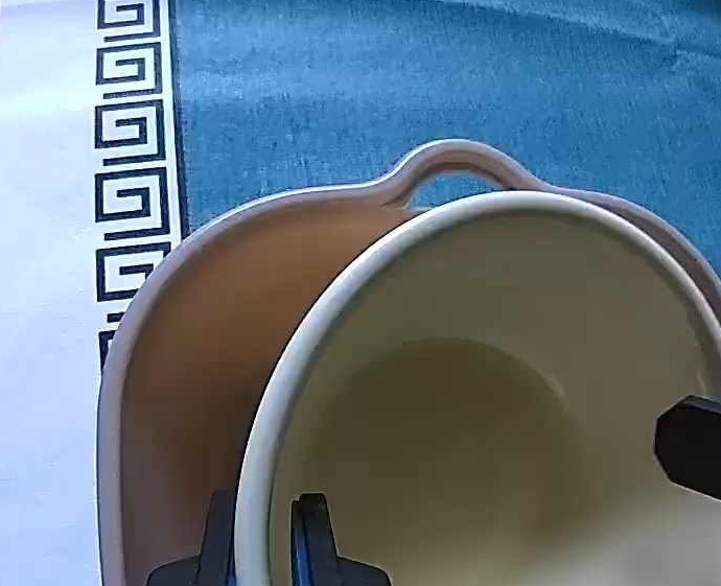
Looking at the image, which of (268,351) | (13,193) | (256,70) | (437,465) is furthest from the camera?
(256,70)

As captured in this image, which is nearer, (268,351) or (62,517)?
(268,351)

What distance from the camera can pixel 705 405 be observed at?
11.6 centimetres

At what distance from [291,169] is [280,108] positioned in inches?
0.90

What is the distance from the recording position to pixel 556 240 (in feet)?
0.41

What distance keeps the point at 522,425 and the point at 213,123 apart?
0.419 feet

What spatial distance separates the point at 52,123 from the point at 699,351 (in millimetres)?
190

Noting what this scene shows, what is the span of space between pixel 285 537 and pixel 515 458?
0.07m

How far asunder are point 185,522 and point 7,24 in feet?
0.60

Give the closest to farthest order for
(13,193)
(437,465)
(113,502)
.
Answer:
1. (113,502)
2. (437,465)
3. (13,193)

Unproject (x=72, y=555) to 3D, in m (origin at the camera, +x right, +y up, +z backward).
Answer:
(-0.075, -0.069, -0.147)

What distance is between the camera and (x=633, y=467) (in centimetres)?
14.0

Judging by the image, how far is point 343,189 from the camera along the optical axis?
12.5cm

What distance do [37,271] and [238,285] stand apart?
84 mm

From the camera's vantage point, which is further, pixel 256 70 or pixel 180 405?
pixel 256 70

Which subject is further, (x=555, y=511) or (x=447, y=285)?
(x=555, y=511)

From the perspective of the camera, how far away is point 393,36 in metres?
0.22

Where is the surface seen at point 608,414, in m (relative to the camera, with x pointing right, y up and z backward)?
(0.060, -0.027, -0.143)

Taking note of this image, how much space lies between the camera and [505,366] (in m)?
0.15

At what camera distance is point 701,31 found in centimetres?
27.4

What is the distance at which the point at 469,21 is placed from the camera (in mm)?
232

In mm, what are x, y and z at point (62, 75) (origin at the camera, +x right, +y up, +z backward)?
(-95, 74, -187)

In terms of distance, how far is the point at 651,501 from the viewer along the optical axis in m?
0.14
